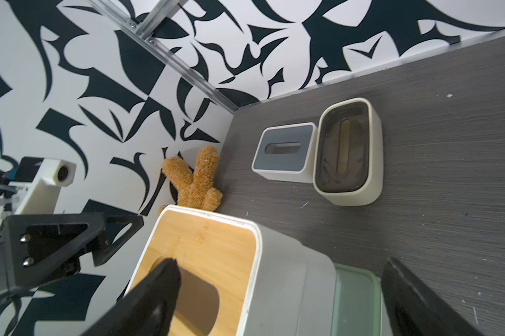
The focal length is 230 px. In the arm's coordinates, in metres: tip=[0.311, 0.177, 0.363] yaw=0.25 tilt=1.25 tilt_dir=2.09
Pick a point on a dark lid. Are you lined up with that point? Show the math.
Dark lid: pixel (344, 141)
Going straight down, the gripper lands at: (448, 320)
Gap right in the picture ≈ -0.064 m
Gap up in the picture ≈ 0.268 m
Picture right, in the arm's axes = (cos(yaw), sin(yaw)) = (cos(0.25), sin(0.25)) = (0.969, 0.247)
Picture up, in the arm's axes = (-sin(yaw), cos(yaw)) = (-0.247, 0.969)
Move = gap right × picture right + gap up × picture up = -0.064 × (0.969, 0.247) + 0.268 × (-0.247, 0.969) = (-0.128, 0.244) m
Target = tip + move = (0.311, 0.177) + (-0.128, 0.244) = (0.183, 0.421) m
Length of the move = √((-0.128)² + 0.244²) = 0.276 m
Lined up (within 0.02 m)? 0.276 ≥ 0.02, so no
